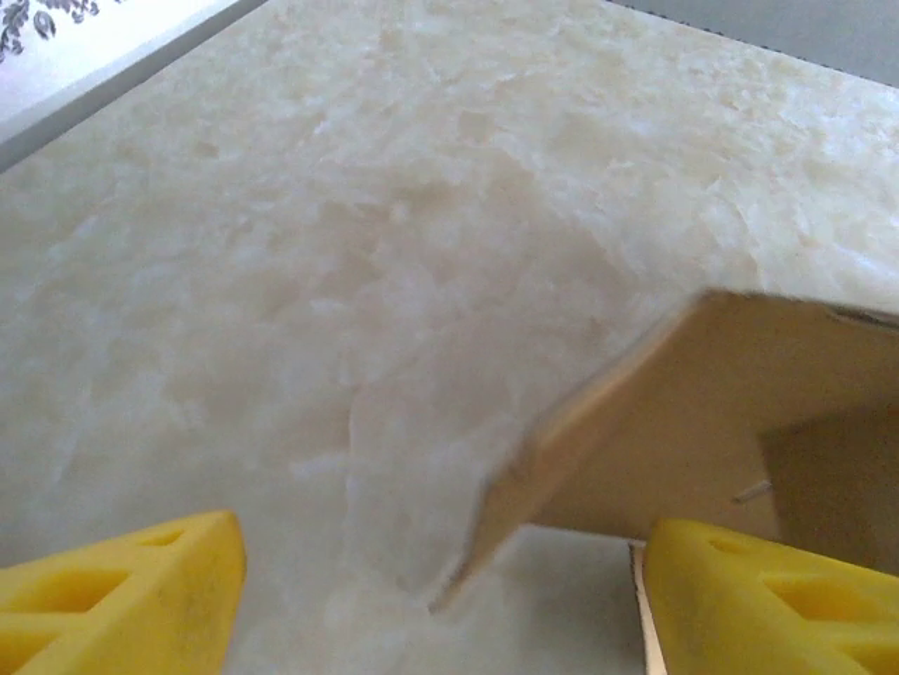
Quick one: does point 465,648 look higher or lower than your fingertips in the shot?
Lower
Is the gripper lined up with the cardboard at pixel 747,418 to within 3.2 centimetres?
Nope
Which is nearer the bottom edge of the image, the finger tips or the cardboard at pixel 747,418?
The finger tips
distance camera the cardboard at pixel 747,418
12 centimetres
